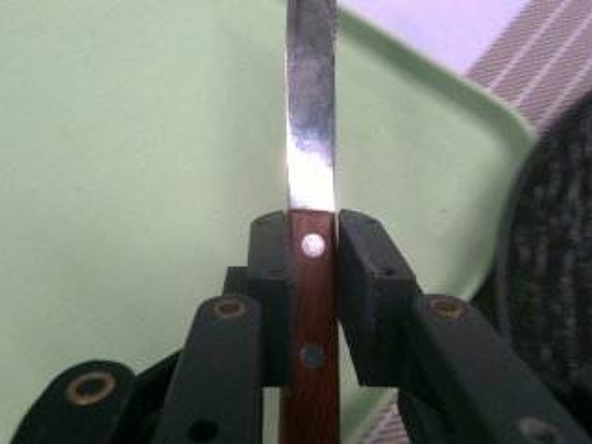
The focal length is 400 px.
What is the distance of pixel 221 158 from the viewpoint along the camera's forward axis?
17.7 centimetres

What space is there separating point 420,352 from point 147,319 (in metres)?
0.123

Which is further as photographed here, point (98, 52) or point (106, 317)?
point (98, 52)

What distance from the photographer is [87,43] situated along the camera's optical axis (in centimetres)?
20.0

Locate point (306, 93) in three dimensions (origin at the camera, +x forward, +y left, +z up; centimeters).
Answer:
(9.9, -0.2, 3.2)

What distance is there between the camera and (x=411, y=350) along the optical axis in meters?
0.074

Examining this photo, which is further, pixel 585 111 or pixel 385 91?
pixel 385 91

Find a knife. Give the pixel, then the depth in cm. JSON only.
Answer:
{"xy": [309, 158], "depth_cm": 9.8}

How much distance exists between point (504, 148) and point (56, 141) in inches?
7.89

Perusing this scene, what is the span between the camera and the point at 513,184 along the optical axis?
0.471 feet

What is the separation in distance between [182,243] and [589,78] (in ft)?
0.624

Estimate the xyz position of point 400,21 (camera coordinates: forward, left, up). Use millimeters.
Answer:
(196, -50, 97)

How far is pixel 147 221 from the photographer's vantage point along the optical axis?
0.171 m

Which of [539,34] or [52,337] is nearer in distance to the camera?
[52,337]

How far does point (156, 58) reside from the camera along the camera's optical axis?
0.195m

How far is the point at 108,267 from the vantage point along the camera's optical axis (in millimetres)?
166

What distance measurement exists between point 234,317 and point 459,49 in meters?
0.177

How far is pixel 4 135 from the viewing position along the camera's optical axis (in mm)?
189
